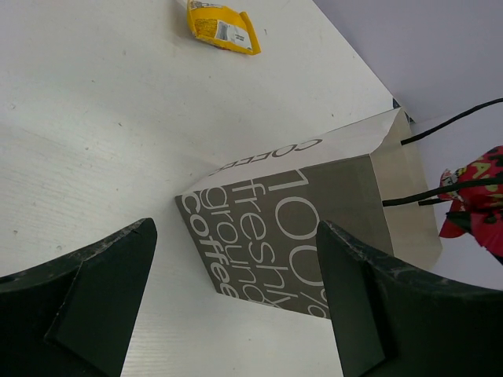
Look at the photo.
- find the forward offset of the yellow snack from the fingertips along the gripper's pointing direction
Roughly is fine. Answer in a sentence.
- For the fingertips to be even with the yellow snack, the arm must advance 13 inches.
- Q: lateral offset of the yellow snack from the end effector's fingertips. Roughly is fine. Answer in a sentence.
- Taken left-right from the claw, the yellow snack is located 1 inch left.
